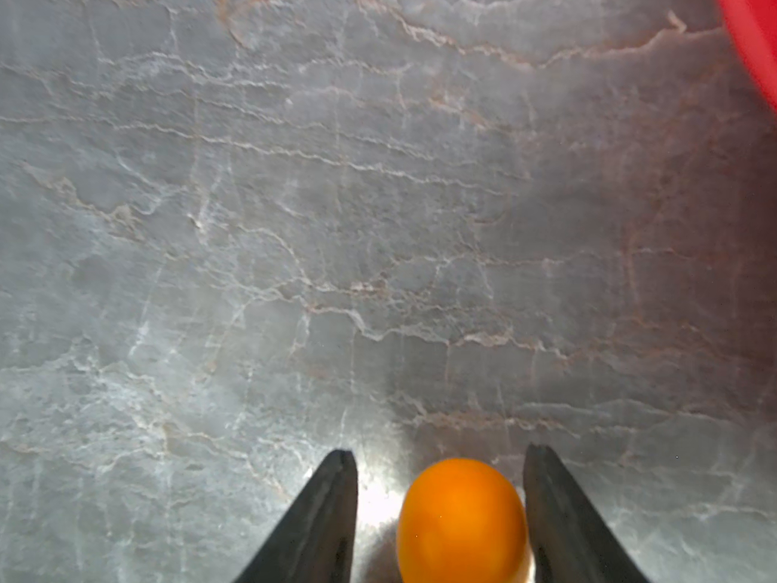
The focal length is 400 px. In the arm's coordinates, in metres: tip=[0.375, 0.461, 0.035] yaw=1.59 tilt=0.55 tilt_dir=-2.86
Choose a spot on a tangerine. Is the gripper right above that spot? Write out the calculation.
Tangerine: at (462, 522)
Where the gripper would land: (442, 466)
Gap right in the picture ~ 0.005 m
Gap up in the picture ~ -0.008 m
Picture right, in the arm's axes = (cos(yaw), sin(yaw)) = (cos(1.59), sin(1.59)) = (-0.019, 1.000)
Picture up, in the arm's axes = (-sin(yaw), cos(yaw)) = (-1.000, -0.019)
Move = gap right * picture right + gap up * picture up = 0.005 * (-0.019, 1.000) + (-0.008) * (-1.000, -0.019) = (0.008, 0.005) m
New position = tip + move = (0.375, 0.461) + (0.008, 0.005) = (0.383, 0.466) m
Distance to move = sqrt(0.008**2 + 0.005**2) = 0.009 m
Lined up (within 0.02 m)? 0.009 < 0.02, so yes
